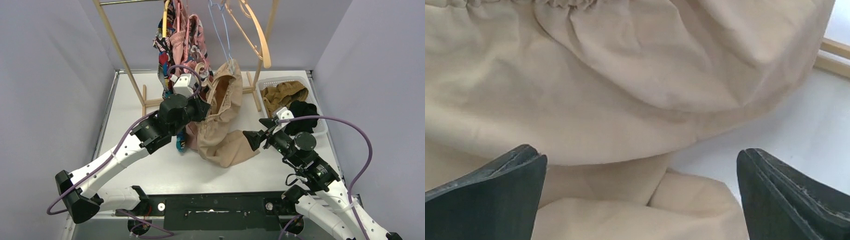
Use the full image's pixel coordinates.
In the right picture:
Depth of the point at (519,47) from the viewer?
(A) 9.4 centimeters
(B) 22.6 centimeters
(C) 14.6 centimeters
(B) 22.6 centimeters

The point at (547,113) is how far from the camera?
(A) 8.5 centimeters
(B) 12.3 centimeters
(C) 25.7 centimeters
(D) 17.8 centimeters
(C) 25.7 centimeters

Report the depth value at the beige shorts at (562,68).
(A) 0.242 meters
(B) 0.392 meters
(A) 0.242 meters

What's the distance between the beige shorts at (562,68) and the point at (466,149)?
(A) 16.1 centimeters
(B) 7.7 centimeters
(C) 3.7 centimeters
(B) 7.7 centimeters

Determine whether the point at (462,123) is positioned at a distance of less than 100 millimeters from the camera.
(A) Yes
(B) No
(B) No

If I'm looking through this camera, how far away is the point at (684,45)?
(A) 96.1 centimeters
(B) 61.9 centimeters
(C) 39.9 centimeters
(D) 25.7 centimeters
(D) 25.7 centimeters

